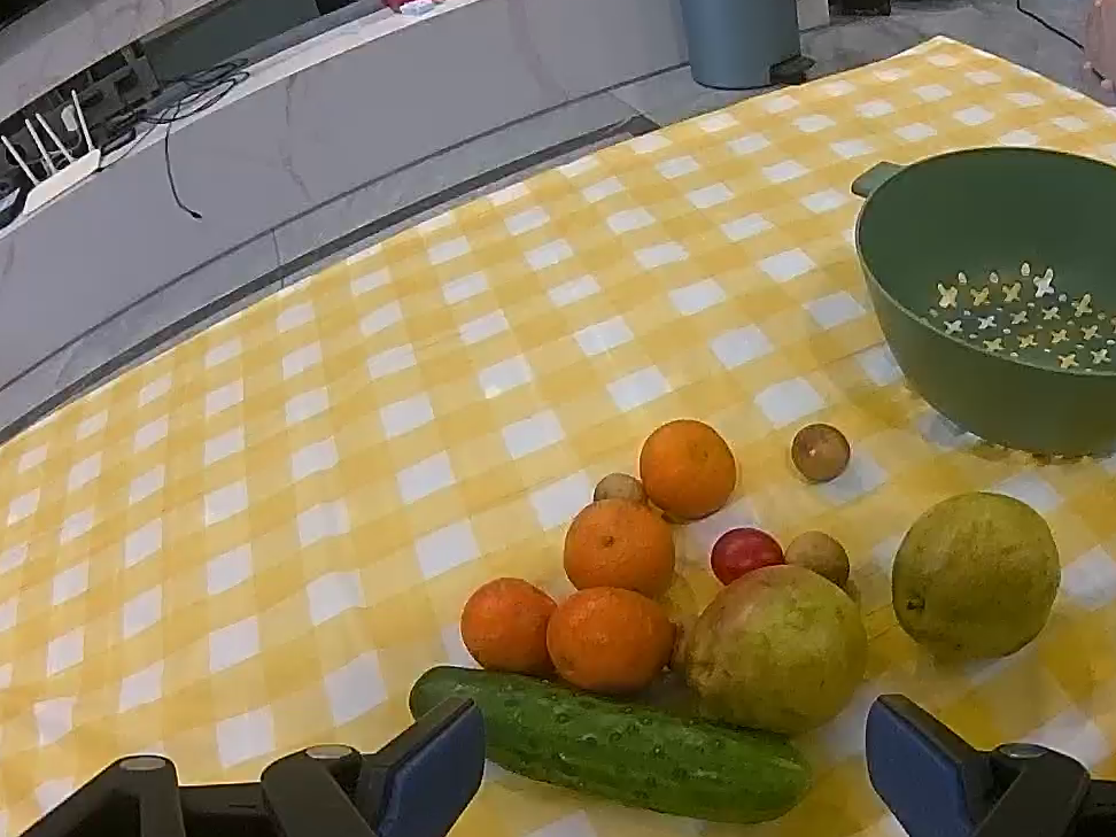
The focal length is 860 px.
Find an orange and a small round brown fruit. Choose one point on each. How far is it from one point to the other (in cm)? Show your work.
Orange: pixel (610, 635), depth ~ 31.3 cm
Small round brown fruit: pixel (820, 449), depth ~ 38.6 cm
Difference in the image plane ~ 11.6 cm
Depth difference = 38.6 - 31.3 = 7.3 cm
Total distance = sqrt(difference in the image plane**2 + depth difference**2) = sqrt(11.6**2 + 7.3**2) = 13.7 cm
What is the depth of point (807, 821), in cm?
29.8
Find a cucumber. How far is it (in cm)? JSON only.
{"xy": [610, 749], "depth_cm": 29.4}
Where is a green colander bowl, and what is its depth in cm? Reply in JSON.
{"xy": [1049, 299], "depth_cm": 46.1}
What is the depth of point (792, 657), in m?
0.283
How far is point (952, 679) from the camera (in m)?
0.324
